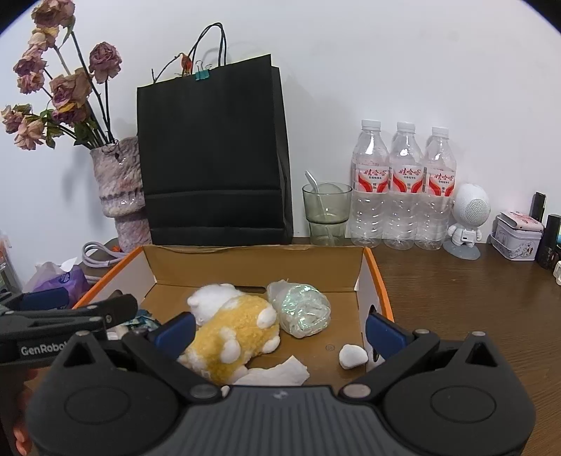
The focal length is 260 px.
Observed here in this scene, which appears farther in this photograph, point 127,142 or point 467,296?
point 127,142

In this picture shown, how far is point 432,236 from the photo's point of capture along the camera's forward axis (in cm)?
43.4

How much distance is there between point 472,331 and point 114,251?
67.6 centimetres

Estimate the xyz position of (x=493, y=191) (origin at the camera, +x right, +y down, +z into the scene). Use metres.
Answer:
(0.437, -0.127, 0.397)

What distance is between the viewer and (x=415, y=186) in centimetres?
38.4

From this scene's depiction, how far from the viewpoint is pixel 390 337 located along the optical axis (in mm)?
102

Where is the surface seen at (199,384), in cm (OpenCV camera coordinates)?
(-2.1, 3.3, 5.8)

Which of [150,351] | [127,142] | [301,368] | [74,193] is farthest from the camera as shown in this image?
[74,193]

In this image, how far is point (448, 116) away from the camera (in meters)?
0.356

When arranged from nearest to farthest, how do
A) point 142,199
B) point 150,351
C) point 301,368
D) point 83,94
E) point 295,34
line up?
point 150,351 < point 301,368 < point 83,94 < point 295,34 < point 142,199

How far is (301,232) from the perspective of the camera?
0.503 meters

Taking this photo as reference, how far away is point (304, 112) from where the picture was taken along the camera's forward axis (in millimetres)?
414

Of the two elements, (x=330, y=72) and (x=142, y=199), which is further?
(x=142, y=199)

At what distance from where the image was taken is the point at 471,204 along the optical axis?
36.2cm

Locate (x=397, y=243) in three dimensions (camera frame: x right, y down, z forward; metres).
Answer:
(0.214, -0.017, 0.452)

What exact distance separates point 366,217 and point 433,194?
128 millimetres

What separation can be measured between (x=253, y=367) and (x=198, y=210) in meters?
0.273

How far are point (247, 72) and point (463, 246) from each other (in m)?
0.478

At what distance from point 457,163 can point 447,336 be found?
1.095ft

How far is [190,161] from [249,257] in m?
0.189

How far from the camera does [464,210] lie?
1.227ft

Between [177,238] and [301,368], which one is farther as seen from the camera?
[177,238]

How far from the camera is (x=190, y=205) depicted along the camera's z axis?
412 millimetres
